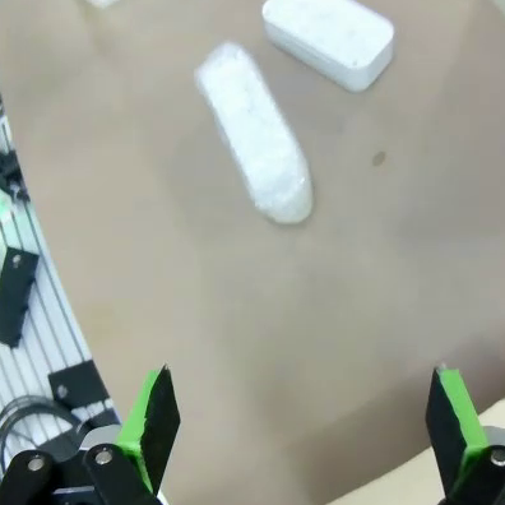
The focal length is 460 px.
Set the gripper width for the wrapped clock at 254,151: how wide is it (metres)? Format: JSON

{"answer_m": 0.053}

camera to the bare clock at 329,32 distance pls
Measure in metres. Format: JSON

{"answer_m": 0.425}

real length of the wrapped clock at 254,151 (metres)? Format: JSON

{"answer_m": 0.183}

